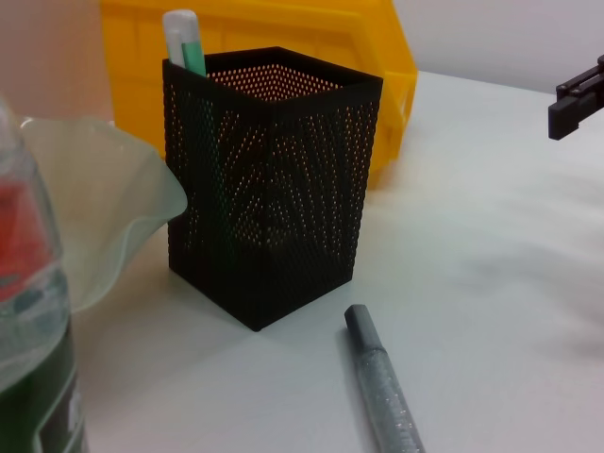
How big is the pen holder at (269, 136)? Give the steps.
Actual span ≈ 13.7 cm
Edge pixels: (271, 48), (279, 318)
Span in pixels = √((279 − 271)² + (318 − 48)²) = 270 px
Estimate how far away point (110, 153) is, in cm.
31.6
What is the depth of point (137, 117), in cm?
41.5
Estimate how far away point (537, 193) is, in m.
0.430
